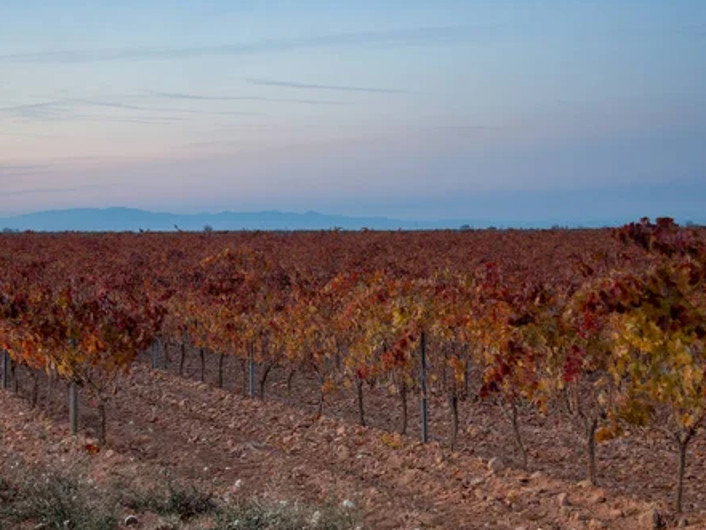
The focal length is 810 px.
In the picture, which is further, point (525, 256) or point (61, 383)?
point (525, 256)

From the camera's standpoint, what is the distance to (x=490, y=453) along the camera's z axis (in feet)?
31.2

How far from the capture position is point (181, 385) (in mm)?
14164

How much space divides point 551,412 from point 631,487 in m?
3.31

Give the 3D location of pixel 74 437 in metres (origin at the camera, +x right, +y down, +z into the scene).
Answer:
(-3.41, 2.12, 10.01)

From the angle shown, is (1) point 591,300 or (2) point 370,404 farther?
(2) point 370,404

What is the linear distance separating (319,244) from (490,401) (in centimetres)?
3154

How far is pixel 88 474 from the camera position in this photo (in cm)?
839

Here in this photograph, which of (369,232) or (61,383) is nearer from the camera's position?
(61,383)

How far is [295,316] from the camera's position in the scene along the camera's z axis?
474 inches

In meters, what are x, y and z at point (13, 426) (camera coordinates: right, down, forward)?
(-4.47, 2.13, 10.78)

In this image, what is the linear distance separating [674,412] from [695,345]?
1.96 feet

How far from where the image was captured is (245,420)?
444 inches

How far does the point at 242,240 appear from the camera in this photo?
47.9m

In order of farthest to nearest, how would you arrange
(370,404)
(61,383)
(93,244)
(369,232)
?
(369,232), (93,244), (61,383), (370,404)

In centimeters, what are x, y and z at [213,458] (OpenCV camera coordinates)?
(-159, 222, 934)

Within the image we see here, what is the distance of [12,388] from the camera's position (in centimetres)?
1383

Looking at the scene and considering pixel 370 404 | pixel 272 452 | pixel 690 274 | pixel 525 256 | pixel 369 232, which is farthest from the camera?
pixel 369 232

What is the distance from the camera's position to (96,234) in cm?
6604

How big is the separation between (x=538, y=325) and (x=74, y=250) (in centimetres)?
3624

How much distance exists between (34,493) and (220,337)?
6.75 m

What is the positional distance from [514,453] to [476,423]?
164cm

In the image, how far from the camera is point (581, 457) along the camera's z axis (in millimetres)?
9236
